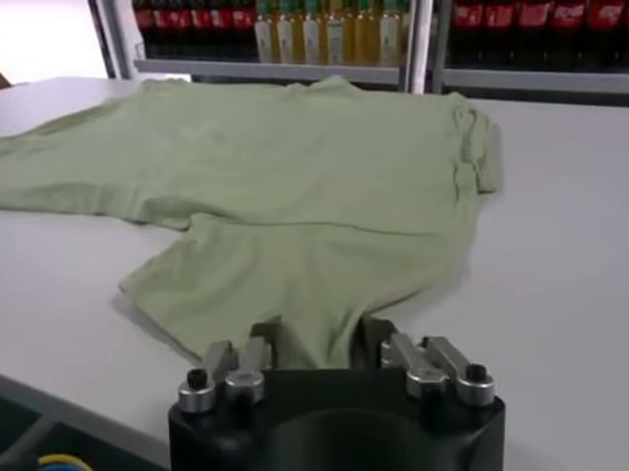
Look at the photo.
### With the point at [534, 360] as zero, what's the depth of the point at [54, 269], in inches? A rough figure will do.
4 inches more distance.

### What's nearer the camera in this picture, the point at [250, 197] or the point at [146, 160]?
The point at [250, 197] is closer to the camera.

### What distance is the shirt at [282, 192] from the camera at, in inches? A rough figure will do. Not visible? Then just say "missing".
The depth is 14 inches.

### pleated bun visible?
no

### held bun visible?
no

